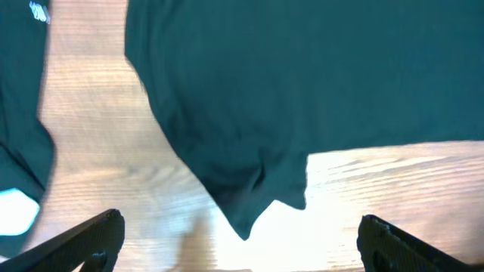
**Estimate the distance between the fingertips and the dark cloth seen at column 283, row 79. Report lengths in cm. Number only.**
31

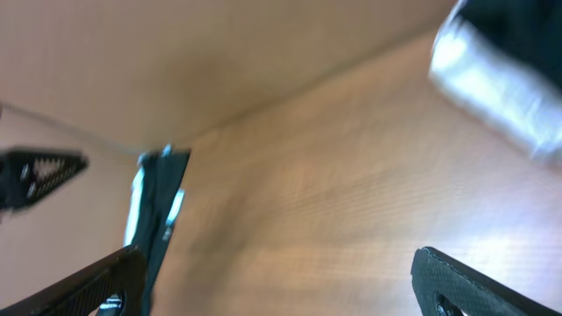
**Estimate the distance between the fingertips and the dark cloth seen at column 520, row 23. Report lengths in cm. Number only.**
36

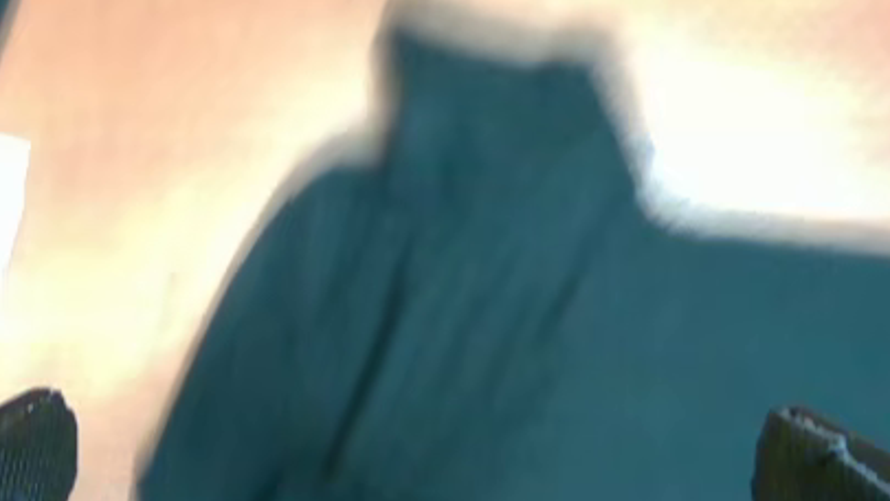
**Estimate the distance between the fingertips and the dark cloth seen at column 497, row 363. Report lengths in cm. Number only.**
26

